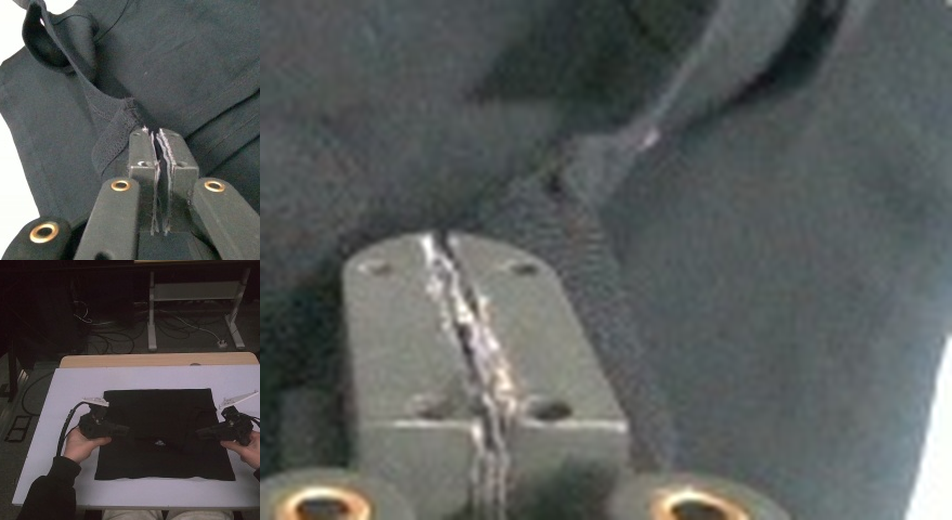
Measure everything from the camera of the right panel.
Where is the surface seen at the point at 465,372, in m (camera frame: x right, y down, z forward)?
(-0.011, 0.009, 0.089)

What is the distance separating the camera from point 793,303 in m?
0.252

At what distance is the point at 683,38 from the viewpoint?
277 mm

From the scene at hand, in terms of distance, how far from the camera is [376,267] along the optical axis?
11.1cm

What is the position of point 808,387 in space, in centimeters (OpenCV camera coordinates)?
(3.9, 2.6, 24.3)

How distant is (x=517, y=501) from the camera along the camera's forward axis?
82 mm

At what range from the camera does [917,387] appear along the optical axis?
0.861 feet

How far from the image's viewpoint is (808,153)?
28.1 cm

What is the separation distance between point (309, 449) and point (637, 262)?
14.3 centimetres

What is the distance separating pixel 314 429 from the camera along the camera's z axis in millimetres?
92

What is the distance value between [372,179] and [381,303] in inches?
2.47

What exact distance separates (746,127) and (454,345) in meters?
0.188

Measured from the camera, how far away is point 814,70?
0.281m

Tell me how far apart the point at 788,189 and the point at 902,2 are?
107mm

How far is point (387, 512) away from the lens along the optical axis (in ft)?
0.233

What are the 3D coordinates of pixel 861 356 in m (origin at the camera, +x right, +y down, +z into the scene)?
(0.051, 0.020, 0.256)

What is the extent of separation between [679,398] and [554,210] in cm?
6.8
